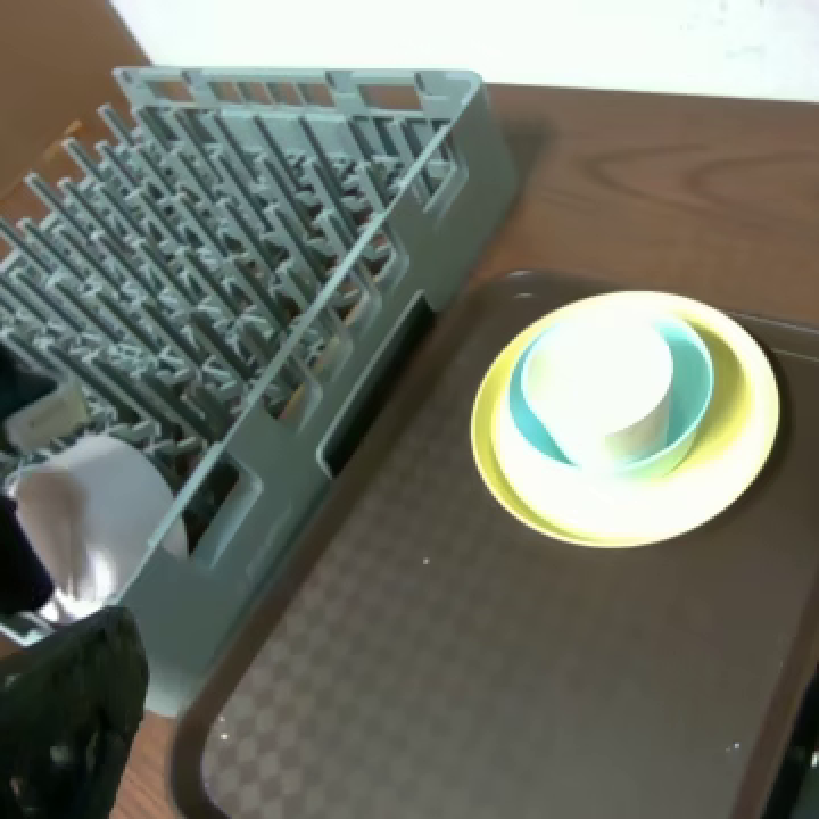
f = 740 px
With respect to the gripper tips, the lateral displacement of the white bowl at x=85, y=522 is 22.9 cm left.
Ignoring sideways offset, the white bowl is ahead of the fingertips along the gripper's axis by 26.7 cm.
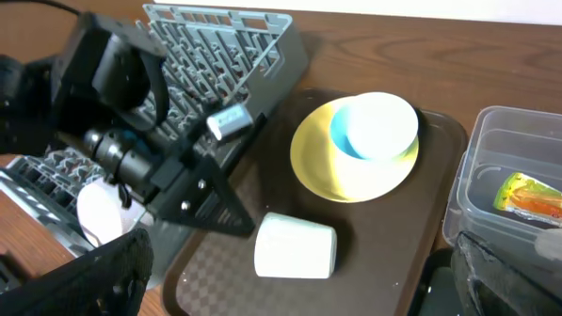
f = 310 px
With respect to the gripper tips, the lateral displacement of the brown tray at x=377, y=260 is 9.3 cm right.
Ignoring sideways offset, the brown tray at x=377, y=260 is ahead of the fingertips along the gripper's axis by 20.3 cm.
